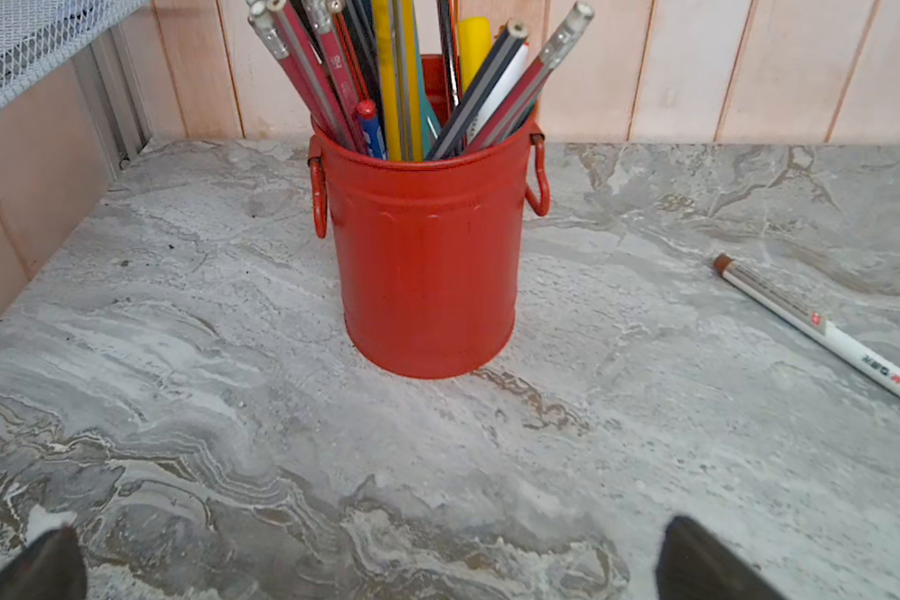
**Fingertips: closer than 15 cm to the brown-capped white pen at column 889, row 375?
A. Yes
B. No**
B

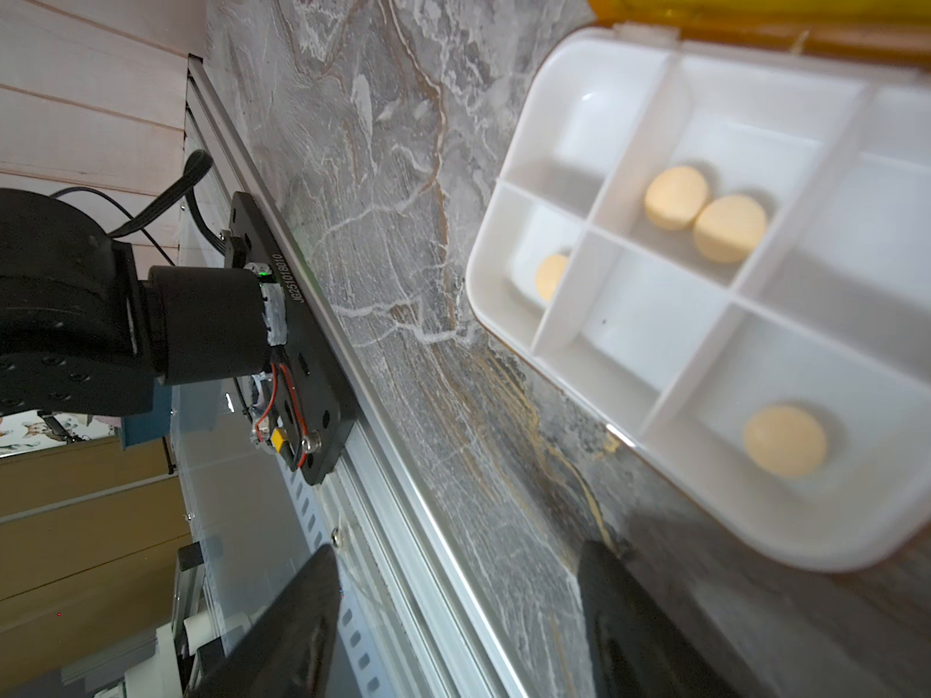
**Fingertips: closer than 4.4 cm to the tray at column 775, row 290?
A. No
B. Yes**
A

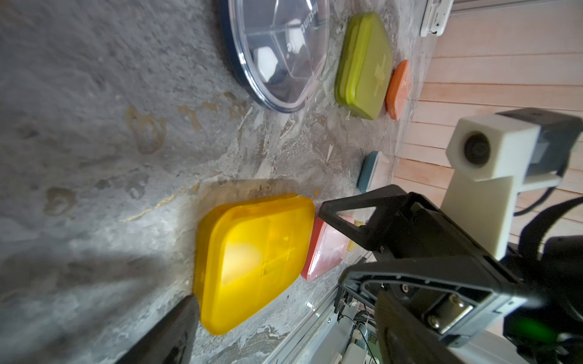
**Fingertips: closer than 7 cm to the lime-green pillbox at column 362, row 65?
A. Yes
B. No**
B

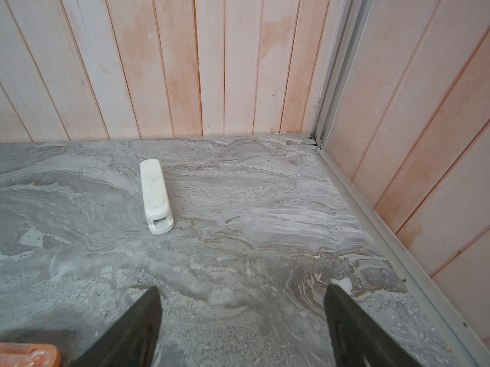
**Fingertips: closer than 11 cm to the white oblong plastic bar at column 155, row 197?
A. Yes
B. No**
B

